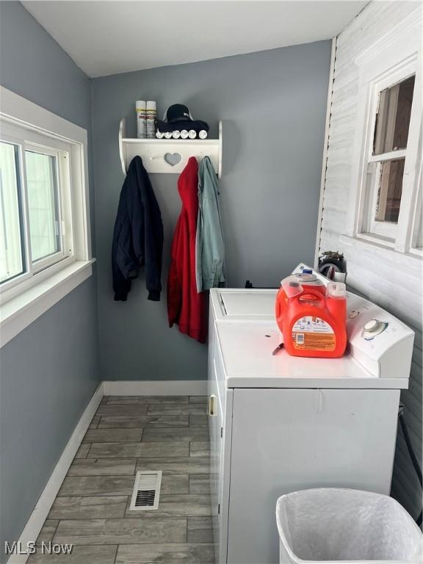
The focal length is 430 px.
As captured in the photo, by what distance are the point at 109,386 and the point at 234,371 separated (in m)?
1.88

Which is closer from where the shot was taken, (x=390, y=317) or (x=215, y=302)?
(x=390, y=317)

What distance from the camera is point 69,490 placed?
2104mm

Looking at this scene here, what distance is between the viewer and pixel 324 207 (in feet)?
8.87

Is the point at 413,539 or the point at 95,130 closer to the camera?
the point at 413,539

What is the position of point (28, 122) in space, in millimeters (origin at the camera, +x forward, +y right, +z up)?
(1672, -710, 619)

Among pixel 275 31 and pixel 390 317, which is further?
pixel 275 31

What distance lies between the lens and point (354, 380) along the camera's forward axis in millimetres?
1372

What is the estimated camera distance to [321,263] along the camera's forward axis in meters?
2.34

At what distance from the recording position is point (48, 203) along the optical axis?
7.45 ft

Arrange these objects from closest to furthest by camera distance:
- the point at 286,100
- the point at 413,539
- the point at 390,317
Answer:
the point at 413,539 → the point at 390,317 → the point at 286,100

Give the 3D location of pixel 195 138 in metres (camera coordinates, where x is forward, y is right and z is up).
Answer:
(2.56, -0.09, 0.85)

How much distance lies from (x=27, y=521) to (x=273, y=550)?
980 mm

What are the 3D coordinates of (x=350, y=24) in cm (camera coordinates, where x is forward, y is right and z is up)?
(225, 73, 134)

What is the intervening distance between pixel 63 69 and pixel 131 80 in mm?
588

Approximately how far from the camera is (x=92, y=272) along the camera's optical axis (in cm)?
279

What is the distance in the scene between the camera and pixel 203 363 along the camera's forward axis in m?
3.02

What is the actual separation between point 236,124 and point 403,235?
1433 mm

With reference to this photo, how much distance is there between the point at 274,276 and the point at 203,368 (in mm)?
814

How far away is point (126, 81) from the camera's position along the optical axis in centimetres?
262

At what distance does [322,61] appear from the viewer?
2.57 meters

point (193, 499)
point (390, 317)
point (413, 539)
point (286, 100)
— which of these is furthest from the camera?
point (286, 100)

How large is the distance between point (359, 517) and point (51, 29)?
88.0 inches
